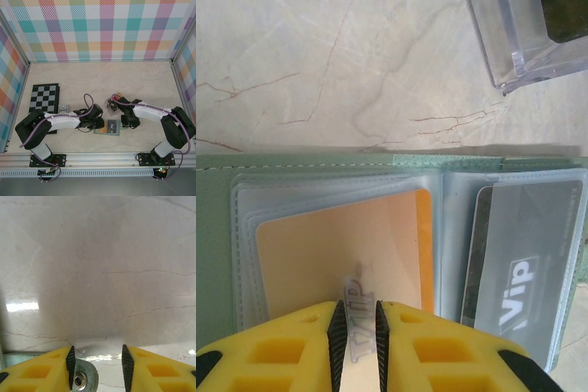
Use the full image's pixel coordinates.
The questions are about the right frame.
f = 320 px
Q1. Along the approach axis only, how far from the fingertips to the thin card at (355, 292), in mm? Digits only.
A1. 6

